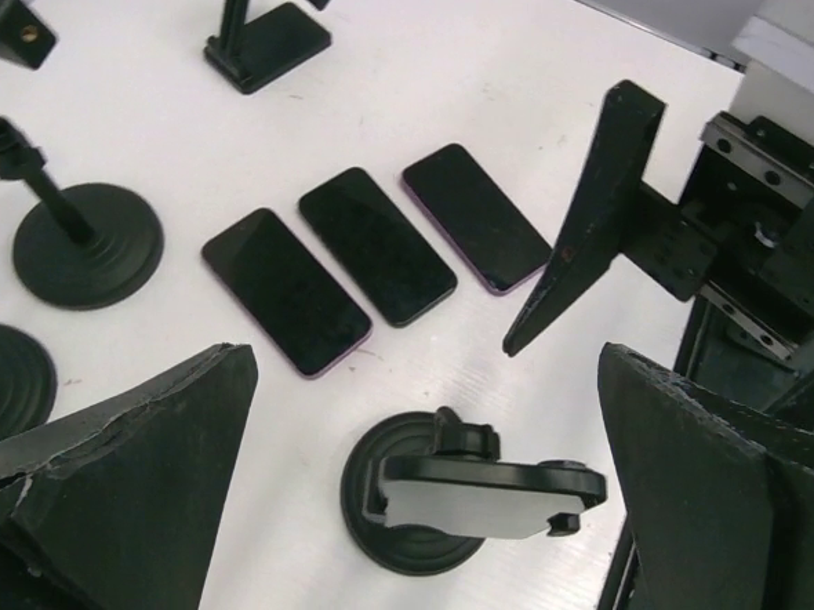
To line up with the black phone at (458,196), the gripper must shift right.
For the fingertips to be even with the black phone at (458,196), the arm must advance 32 cm.
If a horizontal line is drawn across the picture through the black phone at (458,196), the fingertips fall below it.
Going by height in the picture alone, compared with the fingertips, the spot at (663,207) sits higher.
